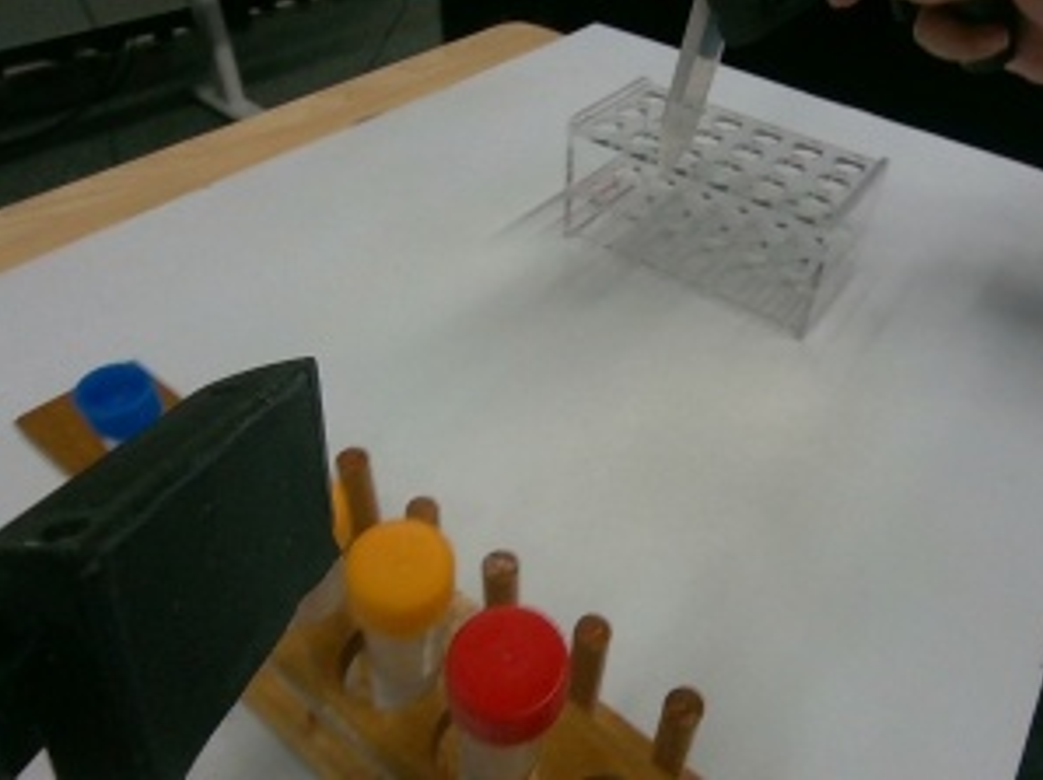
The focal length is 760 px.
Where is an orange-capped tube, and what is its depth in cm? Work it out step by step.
Pixel: (397, 561)
Edges: (351, 613), (446, 613)
Apparent span = 446 − 351 = 95 px
True span ≈ 1.8 cm
Depth = focal length × true span / apparent span = 760 × 1.8 / 95 = 14.4 cm
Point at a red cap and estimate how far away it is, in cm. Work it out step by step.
Pixel: (505, 655)
Edges: (446, 675), (565, 675)
Apparent span = 565 − 446 = 119 px
True span ≈ 1.9 cm
Depth = focal length × true span / apparent span = 760 × 1.9 / 119 = 12.1 cm
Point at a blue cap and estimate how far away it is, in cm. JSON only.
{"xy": [117, 403], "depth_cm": 17.7}
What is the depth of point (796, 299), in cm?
39.1
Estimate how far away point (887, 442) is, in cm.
35.0
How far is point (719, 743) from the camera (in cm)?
24.7
